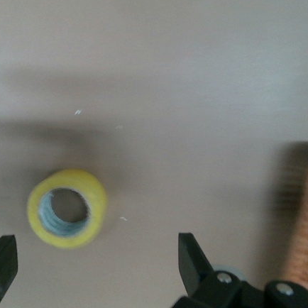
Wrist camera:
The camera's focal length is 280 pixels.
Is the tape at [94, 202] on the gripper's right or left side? Left.
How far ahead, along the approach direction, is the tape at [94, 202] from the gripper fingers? About 8.3 in.
